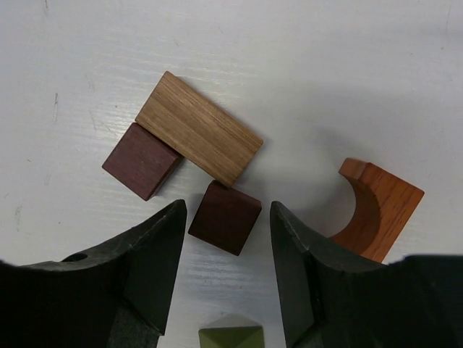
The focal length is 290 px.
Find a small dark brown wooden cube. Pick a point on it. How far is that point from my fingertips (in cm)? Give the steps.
Where the fingertips would meet: at (226, 208), depth ≈ 14.9 cm
Small dark brown wooden cube: at (227, 214), depth ≈ 14.7 cm
Ahead = object depth - fingertip depth = 14.7 - 14.9 = -0.2 cm
Right of the fingertips ≈ 0.0 cm
Down from the fingertips ≈ 0.3 cm
Total distance = √(ahead² + right² + down²) = √((-0.2)² + 0.0² + 0.3²) = 0.4 cm
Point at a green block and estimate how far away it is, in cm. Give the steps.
Location: (244, 336)
Opposite edges: (200, 337), (263, 337)
Size in pixels = 263 - 200 = 63 px
Actual size ≈ 3.8 cm
Distance = focal length × actual size / size in pixels = 290 × 3.8 / 63 = 17.5 cm
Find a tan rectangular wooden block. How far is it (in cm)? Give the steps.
Location: (210, 138)
Opposite edges: (150, 95), (247, 164)
Size in pixels = √((247 - 150)² + (164 - 95)²) = 119 px
Actual size ≈ 5.9 cm
Distance = focal length × actual size / size in pixels = 290 × 5.9 / 119 = 14.4 cm
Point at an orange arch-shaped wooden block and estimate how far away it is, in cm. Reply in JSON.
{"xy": [386, 199], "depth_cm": 12.8}
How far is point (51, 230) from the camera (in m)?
0.165
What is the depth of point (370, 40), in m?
0.147
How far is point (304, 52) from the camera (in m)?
0.149
